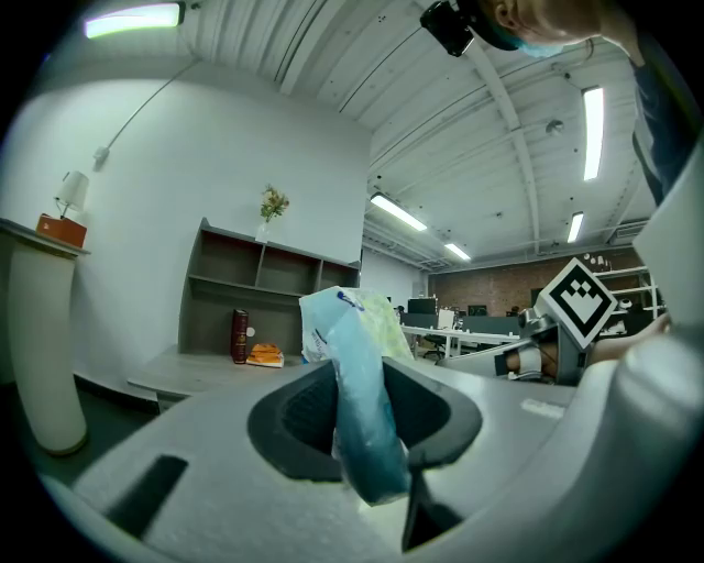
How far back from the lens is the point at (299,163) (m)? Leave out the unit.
0.980

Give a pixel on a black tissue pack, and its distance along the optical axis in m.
not in view

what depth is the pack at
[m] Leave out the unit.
0.105

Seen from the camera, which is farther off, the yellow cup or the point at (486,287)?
not in this picture

